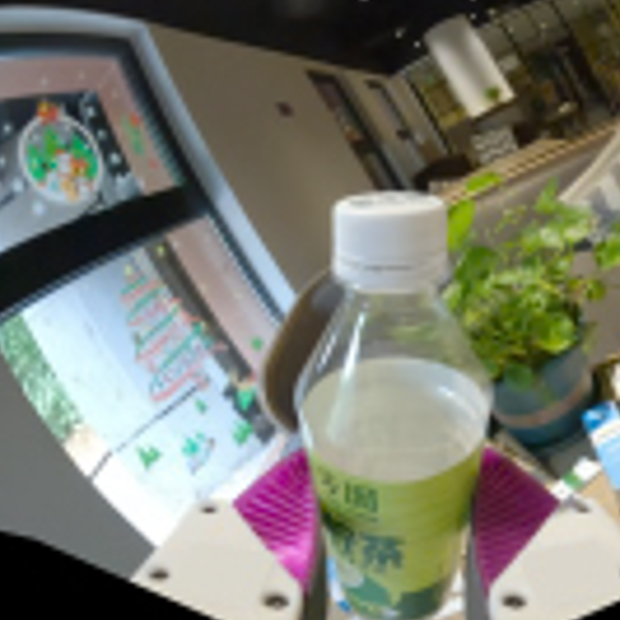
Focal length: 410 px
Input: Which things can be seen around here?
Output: There is a clear bottle with a green label and white cap, a leafy plant in a blue pot, a lit screen, and magenta ridged gripper pads.
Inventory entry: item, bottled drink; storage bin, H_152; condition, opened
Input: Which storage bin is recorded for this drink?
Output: Bin H_152
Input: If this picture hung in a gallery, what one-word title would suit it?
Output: Grip
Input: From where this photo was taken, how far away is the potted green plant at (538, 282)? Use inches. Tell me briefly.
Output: 12.3 inches.
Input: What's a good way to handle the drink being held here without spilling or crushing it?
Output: Keep it upright with the cap on and squeeze its sides only gently.
